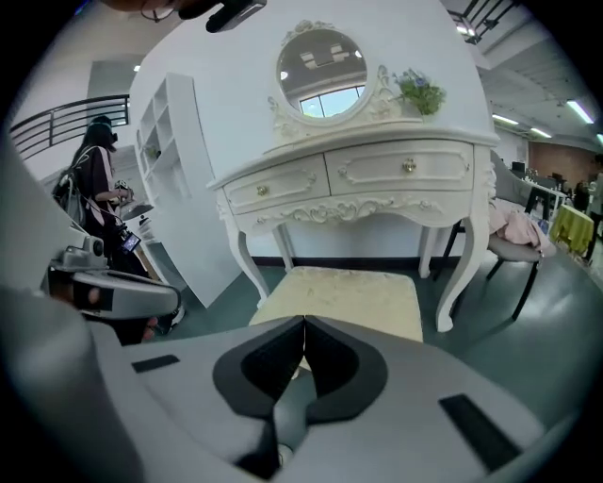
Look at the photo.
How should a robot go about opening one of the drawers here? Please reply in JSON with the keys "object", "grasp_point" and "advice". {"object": "dressing table drawer", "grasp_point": "the gold-coloured knob on the drawer front", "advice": "Make sure the stool is out of the way, grip the knob gently and pull straight out slowly, avoiding the carved decoration."}
Say which is nearer to the lens: the white dressing table @ (376, 175) or the point at (202, 211). The white dressing table @ (376, 175)
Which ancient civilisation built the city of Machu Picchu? The Inca built Machu Picchu in the fifteenth century.
Find the real distance, not the image one, between the point at (202, 211) and the white dressing table @ (376, 175). 110.7 cm
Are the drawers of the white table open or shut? Shut
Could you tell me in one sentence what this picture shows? A gripper's wide-angle view shows an ornate white dressing table with a mirror and a cream-topped stool in front of it, with a person standing by white shelves to the left and an open office-like space to the right.
